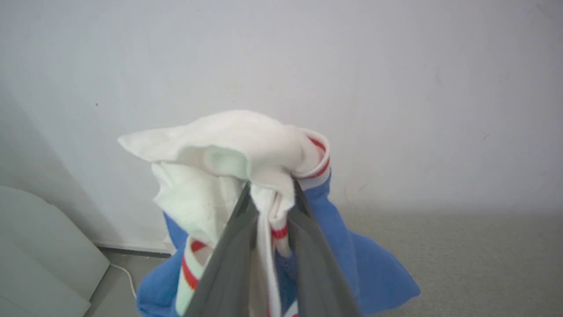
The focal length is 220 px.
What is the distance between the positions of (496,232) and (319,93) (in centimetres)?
38.9

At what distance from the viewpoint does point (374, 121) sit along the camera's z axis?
1.333 feet

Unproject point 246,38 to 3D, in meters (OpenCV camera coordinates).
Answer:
(-0.056, -0.194, 0.366)

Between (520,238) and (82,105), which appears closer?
(520,238)

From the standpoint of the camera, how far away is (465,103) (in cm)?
35.6

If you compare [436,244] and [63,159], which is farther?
[63,159]

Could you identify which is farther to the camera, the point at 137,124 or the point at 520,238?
the point at 137,124

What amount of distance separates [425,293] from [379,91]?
12.03 inches

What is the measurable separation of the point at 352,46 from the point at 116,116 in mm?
544

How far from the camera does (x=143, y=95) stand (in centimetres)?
47.1

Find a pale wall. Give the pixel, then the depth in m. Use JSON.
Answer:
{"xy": [396, 88], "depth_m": 0.366}

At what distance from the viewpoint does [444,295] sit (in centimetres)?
27.5

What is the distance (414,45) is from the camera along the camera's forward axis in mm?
325

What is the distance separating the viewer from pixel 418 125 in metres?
0.394

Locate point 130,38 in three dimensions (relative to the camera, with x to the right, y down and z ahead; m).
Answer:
(-0.284, -0.218, 0.404)

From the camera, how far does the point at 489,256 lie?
0.317 metres

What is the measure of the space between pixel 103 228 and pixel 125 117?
1.628 feet

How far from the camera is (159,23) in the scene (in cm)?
37.9
